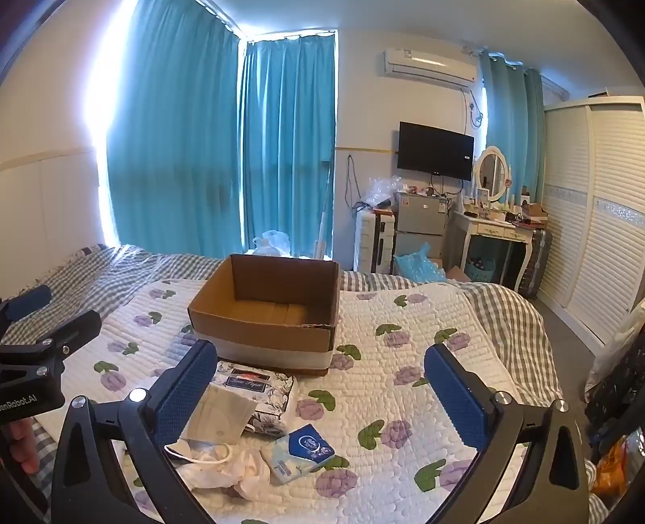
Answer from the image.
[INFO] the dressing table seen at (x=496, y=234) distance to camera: 167.1 centimetres
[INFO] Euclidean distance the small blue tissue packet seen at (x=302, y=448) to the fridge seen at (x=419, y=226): 185.9 centimetres
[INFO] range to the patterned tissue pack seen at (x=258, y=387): 27.7 centimetres
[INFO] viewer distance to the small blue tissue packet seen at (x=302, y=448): 23.1 centimetres
